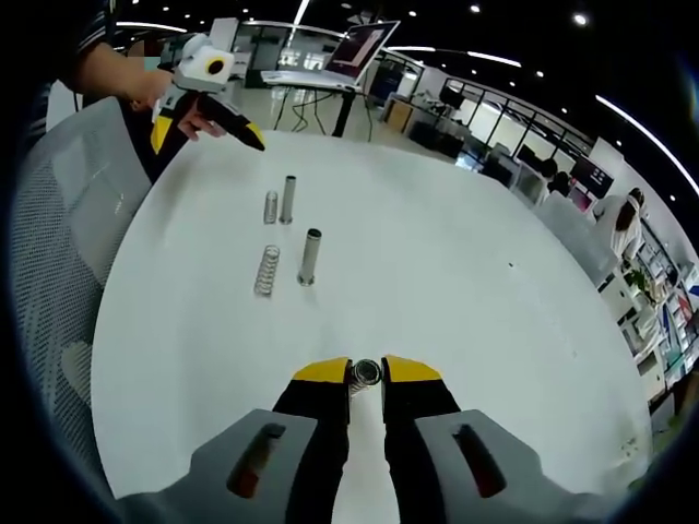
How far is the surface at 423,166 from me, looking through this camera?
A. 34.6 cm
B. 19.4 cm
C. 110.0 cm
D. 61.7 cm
D.

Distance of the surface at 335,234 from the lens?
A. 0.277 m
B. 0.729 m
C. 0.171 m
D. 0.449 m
A.

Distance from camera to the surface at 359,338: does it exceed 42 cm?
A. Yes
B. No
B.

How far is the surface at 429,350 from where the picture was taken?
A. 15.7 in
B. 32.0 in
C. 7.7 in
C.

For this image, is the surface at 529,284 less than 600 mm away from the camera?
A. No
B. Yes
B.

